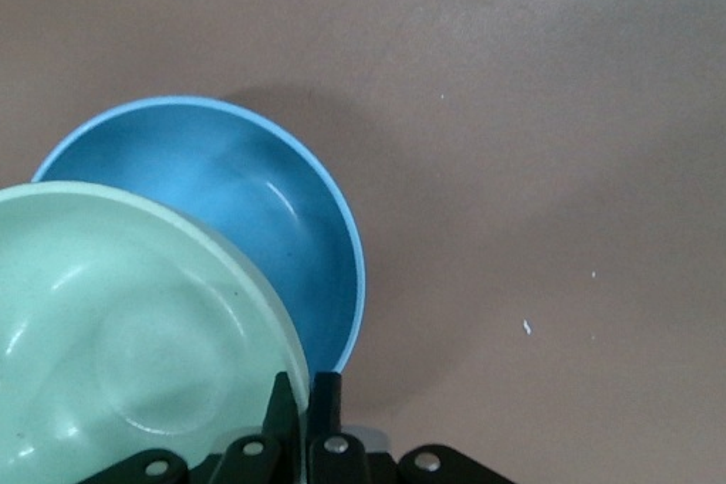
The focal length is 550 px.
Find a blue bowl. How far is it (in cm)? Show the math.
Pixel: (209, 158)
Opposite edges: (99, 114), (364, 297)
Size in pixels = sqrt((364 - 99)^2 + (297 - 114)^2) = 322 px
Physical size ≈ 13.0 cm
Depth = focal length * physical size / size in pixels = 550 * 13.0 / 322 = 22.2 cm
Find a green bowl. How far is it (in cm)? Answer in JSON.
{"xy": [77, 328], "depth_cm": 18.8}
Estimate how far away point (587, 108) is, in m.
0.23
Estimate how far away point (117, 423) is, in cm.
19.4
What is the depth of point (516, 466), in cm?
25.6
